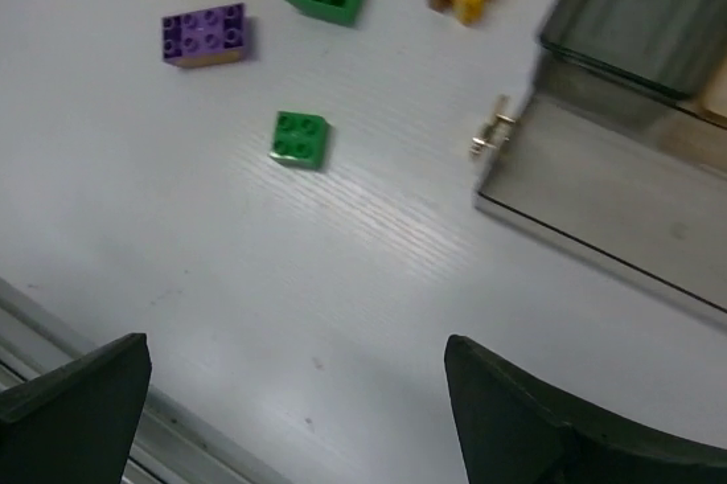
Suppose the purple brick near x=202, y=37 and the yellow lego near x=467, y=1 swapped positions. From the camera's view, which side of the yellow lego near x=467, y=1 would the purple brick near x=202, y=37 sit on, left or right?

right

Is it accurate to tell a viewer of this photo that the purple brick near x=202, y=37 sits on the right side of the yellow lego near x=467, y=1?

no

